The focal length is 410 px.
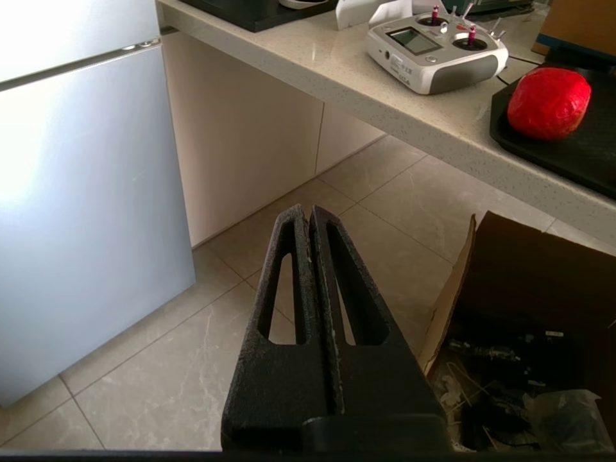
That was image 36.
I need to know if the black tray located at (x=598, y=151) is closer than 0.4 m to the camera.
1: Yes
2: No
2
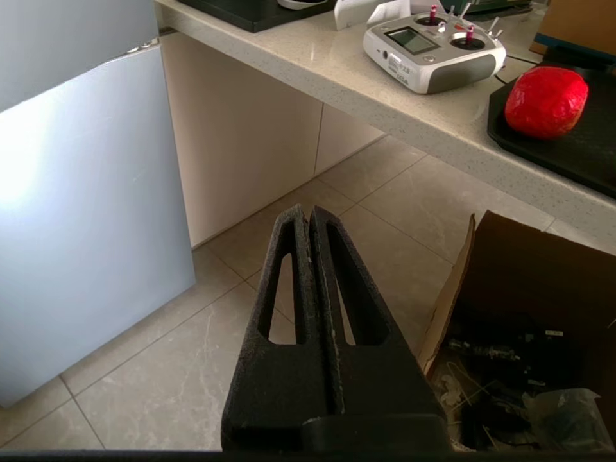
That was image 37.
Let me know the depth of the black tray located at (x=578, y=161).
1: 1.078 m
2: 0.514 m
2
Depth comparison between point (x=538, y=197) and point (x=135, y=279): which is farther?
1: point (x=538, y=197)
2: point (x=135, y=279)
2
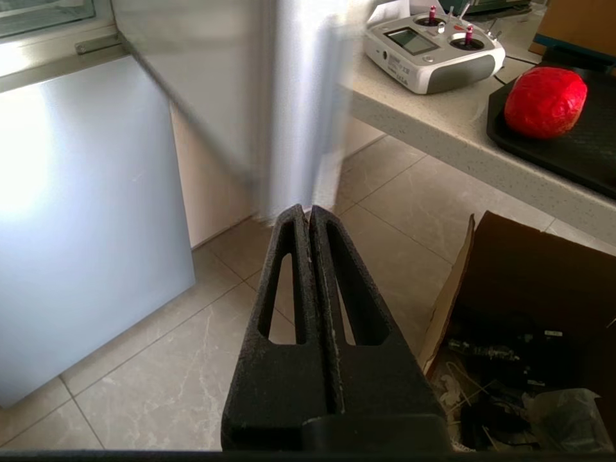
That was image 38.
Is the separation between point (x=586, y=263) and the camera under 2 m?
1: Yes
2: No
1
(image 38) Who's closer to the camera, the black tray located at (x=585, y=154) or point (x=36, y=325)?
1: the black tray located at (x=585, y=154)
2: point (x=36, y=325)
1
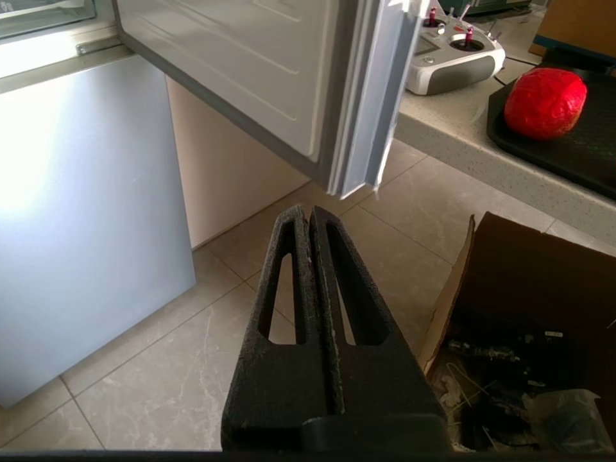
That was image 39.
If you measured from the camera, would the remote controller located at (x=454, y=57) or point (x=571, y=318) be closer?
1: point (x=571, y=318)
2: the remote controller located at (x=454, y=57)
2
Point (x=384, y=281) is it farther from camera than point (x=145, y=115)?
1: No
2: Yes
2
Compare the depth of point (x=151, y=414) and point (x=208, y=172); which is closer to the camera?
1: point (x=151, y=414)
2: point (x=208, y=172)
1
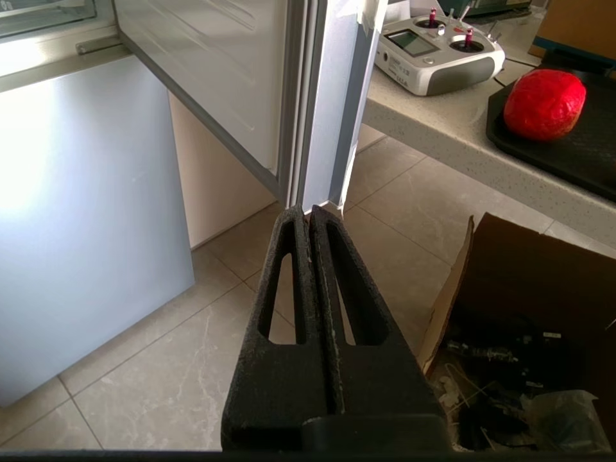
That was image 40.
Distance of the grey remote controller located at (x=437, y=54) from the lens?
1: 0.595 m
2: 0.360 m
1
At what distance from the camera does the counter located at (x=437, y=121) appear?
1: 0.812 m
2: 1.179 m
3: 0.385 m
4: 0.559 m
4
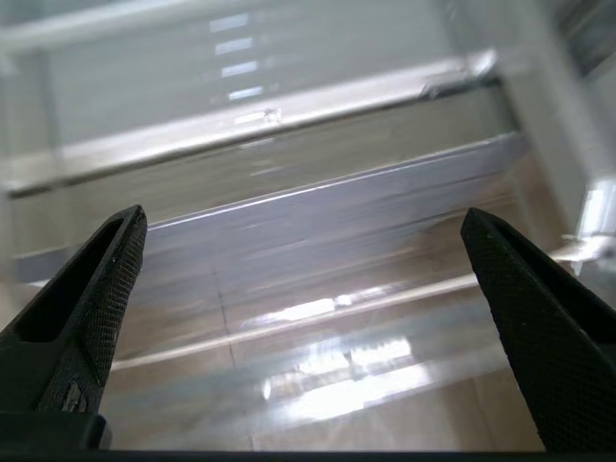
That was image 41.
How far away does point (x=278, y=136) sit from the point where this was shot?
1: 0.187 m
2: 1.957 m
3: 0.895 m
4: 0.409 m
4
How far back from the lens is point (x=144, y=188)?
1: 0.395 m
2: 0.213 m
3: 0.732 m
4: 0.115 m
1
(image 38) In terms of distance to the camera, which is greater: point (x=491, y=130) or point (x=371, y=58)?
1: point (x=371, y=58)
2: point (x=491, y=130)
1
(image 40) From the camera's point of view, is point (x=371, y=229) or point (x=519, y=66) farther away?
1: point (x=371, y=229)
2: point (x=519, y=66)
1
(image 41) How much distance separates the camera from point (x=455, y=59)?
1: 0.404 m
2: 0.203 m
1
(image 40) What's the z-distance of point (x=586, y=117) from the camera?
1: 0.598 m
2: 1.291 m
1
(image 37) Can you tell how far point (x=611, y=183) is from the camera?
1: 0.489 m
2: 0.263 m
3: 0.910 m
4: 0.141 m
1
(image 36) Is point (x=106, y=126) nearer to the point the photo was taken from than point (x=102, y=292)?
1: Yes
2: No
1
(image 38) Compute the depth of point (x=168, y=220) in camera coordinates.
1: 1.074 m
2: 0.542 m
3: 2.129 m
1
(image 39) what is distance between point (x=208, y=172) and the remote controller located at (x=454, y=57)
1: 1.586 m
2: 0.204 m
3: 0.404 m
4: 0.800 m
4
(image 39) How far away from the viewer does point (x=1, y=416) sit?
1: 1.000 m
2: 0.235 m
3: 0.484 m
1
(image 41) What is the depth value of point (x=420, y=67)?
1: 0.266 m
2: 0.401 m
2
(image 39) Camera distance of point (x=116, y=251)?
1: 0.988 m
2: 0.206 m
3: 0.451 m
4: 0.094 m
1
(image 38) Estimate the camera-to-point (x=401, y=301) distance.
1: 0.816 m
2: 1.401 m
2
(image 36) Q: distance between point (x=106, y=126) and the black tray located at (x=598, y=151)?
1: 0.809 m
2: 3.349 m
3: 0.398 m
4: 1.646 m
1
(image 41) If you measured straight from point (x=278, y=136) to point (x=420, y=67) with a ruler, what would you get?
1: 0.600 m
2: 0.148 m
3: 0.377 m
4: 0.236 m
2
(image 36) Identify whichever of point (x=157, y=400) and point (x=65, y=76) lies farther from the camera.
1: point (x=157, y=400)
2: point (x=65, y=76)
1
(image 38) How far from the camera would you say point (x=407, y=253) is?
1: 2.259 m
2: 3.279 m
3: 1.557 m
3
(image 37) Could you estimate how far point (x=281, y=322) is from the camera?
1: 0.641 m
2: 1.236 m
2
